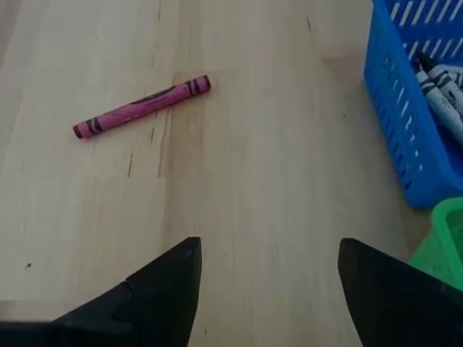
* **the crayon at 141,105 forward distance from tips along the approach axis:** 10.9 cm
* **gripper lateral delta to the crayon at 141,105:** 6.8 cm to the left
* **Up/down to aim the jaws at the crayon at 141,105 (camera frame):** Up
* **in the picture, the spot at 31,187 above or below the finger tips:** Above
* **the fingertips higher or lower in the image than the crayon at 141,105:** Lower
